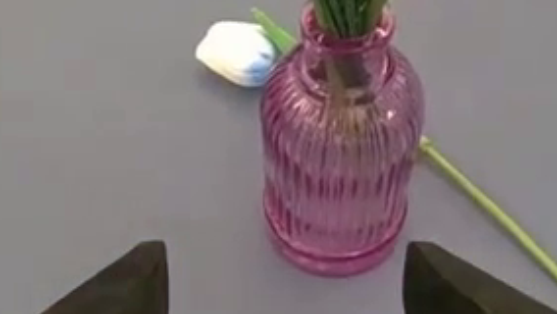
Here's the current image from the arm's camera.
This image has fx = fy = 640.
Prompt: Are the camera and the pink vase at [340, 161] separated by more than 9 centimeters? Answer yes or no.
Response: Yes

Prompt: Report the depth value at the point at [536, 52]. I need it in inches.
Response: About 14.1 inches

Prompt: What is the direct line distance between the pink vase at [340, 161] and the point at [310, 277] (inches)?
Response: About 3.2 inches

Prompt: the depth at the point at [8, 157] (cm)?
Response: About 32.8 centimeters

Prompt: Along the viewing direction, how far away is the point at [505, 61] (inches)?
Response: About 14.0 inches

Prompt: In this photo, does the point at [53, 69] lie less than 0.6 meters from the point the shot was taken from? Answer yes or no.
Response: Yes

